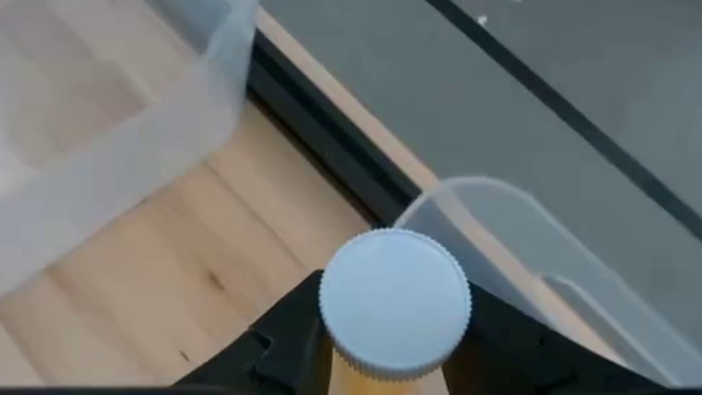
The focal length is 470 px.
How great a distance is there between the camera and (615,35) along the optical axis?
1.520m

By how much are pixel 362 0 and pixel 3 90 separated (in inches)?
52.04

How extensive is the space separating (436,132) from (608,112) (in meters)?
0.549

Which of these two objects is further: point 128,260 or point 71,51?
point 71,51

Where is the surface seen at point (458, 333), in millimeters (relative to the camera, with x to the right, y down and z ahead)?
(17, 22, 75)

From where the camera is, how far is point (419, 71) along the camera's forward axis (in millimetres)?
1320

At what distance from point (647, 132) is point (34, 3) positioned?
153.7 centimetres

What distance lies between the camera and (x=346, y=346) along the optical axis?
0.242 feet

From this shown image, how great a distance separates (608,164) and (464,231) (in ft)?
4.330

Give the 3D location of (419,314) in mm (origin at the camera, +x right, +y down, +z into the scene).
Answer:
(11, 19, 76)

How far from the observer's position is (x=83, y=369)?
16.3 centimetres

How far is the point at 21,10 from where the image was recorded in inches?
8.62

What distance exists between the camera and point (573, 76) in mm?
1414

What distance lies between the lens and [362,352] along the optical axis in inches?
2.89

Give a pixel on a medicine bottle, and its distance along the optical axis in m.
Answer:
(394, 305), 0.077 m

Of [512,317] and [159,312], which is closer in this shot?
[512,317]

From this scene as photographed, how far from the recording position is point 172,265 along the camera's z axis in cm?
18.3

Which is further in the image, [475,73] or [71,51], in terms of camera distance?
[475,73]
